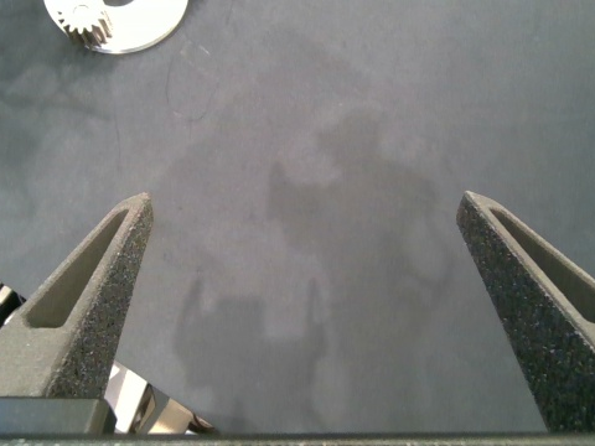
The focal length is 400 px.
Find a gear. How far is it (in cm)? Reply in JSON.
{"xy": [84, 22], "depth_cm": 36.5}
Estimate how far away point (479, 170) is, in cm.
39.0
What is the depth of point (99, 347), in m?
0.085
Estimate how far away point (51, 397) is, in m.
0.064
